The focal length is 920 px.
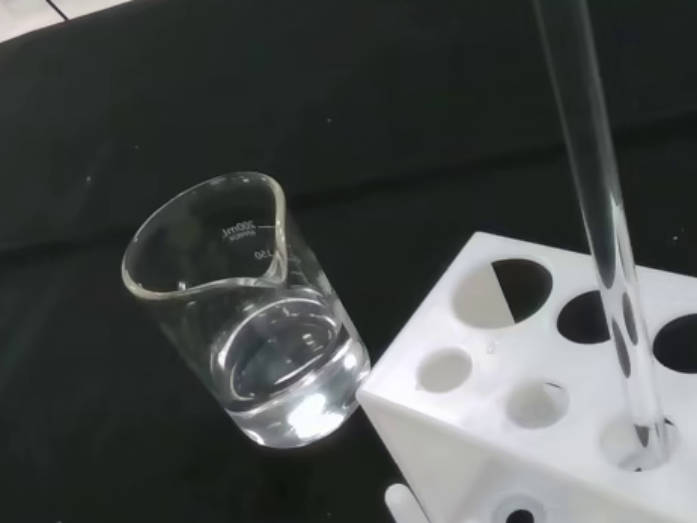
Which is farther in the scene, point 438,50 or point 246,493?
point 438,50

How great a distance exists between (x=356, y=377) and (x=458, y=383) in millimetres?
119

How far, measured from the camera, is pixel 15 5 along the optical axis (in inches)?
137.25

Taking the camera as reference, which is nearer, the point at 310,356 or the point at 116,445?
the point at 310,356

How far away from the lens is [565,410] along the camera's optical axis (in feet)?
0.795

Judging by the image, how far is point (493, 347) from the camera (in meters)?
0.264

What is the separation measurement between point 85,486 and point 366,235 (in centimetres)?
17.7

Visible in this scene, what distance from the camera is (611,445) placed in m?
0.227

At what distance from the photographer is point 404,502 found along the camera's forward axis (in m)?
0.262

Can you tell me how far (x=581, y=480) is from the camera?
0.223m

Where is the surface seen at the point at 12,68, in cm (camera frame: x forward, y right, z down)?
(83.4, -30.2, -17.4)

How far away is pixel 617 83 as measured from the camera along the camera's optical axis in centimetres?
47.9

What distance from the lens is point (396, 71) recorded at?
0.572 meters

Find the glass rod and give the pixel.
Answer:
(592,171)

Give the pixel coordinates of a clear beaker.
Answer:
(246, 323)

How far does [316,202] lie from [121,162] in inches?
7.35

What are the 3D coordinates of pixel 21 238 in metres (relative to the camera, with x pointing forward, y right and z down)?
(0.600, -0.211, -0.015)

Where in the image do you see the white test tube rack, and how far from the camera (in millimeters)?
(691, 406), 227 millimeters

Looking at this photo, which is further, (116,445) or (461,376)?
(116,445)

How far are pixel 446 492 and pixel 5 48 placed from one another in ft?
2.380
